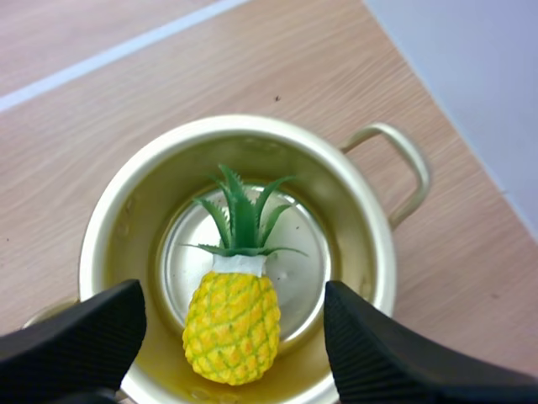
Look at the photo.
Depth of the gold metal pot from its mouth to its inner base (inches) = 2.8
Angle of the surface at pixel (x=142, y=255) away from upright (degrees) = 6
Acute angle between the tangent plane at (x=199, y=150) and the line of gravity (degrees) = 8
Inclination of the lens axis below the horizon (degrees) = 76
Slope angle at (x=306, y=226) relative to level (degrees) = 6
